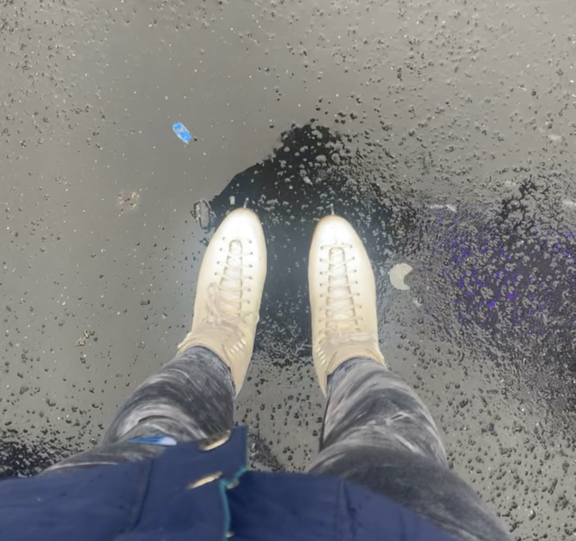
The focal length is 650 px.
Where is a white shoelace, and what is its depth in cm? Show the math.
Position in the image: (229, 295)
Endpoints: (227, 340), (236, 240)
Span in the image = sqrt((236 - 227)^2 + (340 - 240)^2) = 100 px
Real span ≈ 13.0 cm
Depth = focal length * real span / span in the image = 650 * 13.0 / 100 = 84.5 cm
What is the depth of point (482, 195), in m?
0.818
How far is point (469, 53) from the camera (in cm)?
83.1
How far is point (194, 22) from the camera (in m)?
0.840
